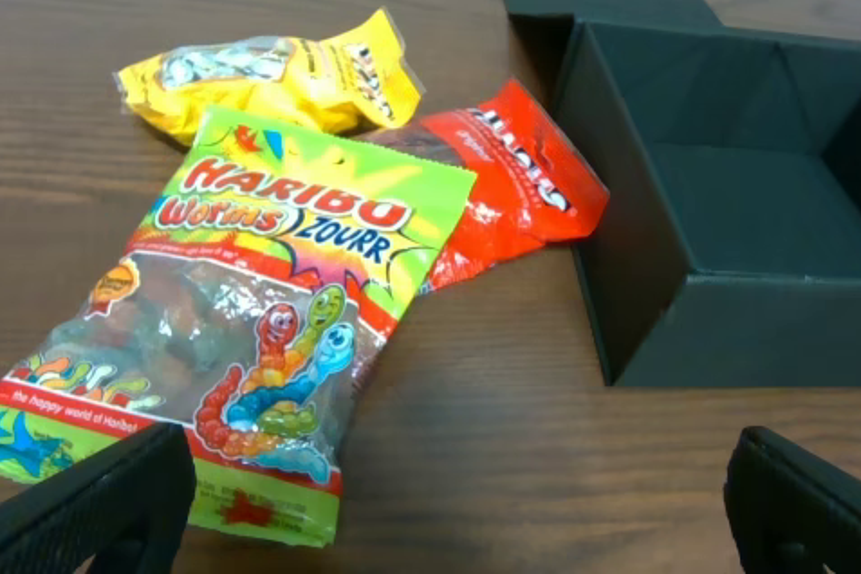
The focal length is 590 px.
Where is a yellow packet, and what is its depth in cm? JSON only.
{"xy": [333, 83], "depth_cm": 31.3}
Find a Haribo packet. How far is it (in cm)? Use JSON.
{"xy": [536, 203], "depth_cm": 28.6}
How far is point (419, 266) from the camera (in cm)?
24.0
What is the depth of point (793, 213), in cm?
35.6
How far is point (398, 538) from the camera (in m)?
0.21
